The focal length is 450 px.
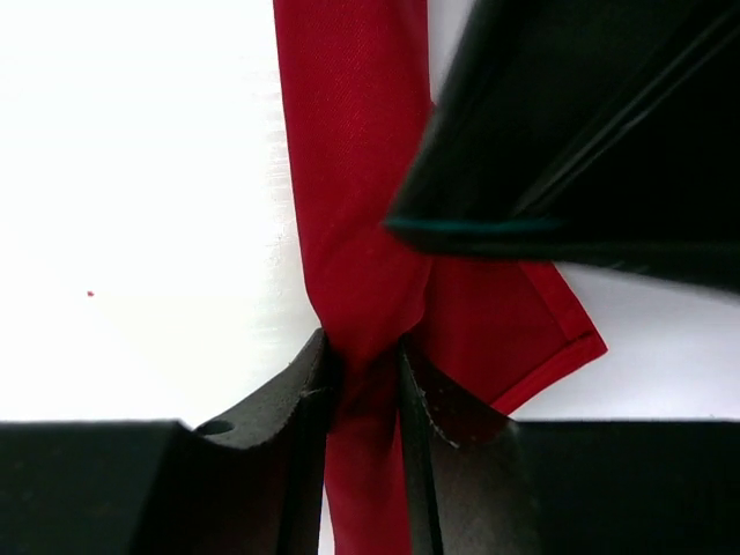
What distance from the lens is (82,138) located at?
127 mm

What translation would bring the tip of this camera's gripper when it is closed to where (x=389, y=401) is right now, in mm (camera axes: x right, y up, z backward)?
(9, -19, 3)

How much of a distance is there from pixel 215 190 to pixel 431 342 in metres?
0.083

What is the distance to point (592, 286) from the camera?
158 mm

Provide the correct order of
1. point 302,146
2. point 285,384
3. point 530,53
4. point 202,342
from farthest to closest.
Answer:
point 202,342, point 302,146, point 285,384, point 530,53

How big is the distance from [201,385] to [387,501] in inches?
3.00

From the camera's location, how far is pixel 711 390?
17.8cm

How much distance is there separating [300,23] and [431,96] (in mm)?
41

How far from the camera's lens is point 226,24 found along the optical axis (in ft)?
0.395

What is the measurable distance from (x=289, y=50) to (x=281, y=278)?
66 mm

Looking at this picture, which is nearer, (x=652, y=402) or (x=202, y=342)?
(x=202, y=342)

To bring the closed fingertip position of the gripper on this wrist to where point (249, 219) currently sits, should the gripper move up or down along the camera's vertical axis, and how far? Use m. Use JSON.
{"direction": "up", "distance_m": 0.038}

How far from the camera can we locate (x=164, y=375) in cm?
15.5

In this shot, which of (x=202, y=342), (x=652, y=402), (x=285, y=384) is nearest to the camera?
(x=285, y=384)

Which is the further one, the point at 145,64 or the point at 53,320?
the point at 53,320

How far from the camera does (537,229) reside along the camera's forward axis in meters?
0.088

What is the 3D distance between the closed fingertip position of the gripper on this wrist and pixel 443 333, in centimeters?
2.7

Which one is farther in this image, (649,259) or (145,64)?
(145,64)

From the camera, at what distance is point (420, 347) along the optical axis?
15.1 centimetres

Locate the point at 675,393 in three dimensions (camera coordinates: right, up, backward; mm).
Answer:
(122, -46, -177)

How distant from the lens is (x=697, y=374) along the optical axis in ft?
0.574

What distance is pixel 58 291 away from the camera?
0.462ft

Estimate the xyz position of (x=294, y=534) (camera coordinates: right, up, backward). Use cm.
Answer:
(-1.2, -4.4, -7.6)

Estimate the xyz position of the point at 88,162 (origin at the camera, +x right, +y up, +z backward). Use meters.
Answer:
(-0.079, 0.032, -0.129)

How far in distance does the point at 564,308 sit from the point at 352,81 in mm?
100

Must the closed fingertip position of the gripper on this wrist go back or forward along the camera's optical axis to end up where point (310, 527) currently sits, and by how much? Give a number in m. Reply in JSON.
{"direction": "back", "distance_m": 0.054}

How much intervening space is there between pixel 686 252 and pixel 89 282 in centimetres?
15.4
